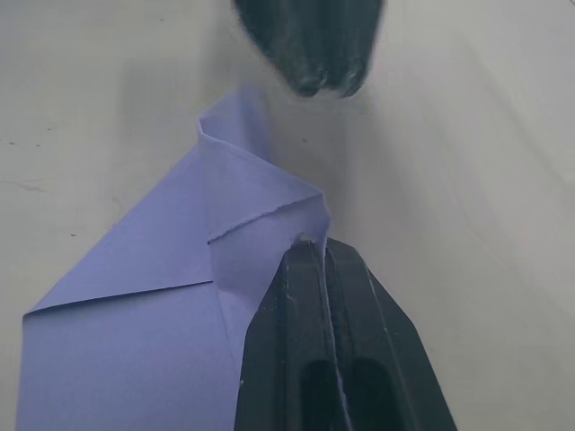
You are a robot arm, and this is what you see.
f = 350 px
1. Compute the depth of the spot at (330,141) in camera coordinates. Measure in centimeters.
13.4 cm
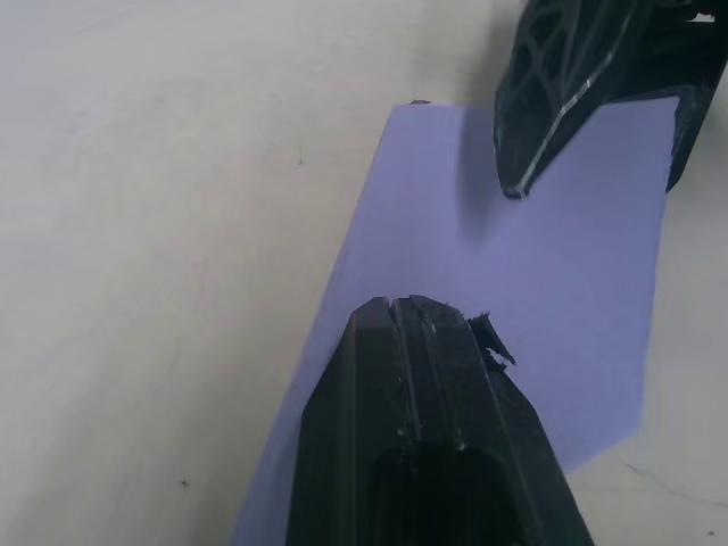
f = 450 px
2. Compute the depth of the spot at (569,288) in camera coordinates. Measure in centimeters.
9.9 cm
